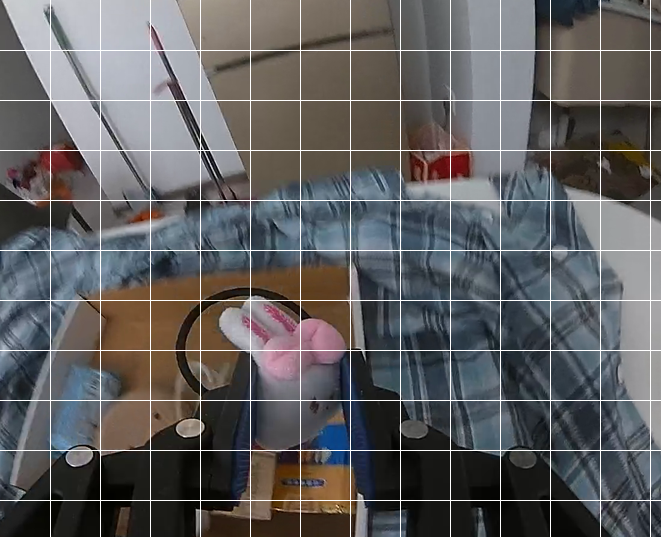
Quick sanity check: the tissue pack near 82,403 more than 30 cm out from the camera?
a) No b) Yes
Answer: a
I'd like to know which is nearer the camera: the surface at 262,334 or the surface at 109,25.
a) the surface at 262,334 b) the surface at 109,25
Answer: a
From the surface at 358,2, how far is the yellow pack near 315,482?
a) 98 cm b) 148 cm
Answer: a
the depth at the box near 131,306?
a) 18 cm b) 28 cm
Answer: b
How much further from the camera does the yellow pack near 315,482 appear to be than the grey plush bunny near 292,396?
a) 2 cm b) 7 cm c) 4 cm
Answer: b
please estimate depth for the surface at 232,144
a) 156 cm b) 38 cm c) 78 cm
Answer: a
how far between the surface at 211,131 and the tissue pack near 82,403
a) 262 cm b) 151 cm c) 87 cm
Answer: b
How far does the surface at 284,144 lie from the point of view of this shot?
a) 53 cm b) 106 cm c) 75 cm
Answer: b
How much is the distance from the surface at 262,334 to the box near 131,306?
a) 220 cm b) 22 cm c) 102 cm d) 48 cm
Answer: b
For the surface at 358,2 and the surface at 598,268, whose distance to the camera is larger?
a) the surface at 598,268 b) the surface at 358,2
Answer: b
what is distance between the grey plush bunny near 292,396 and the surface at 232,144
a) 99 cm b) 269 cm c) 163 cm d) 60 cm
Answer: c
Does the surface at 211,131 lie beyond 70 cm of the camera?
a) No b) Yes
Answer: b
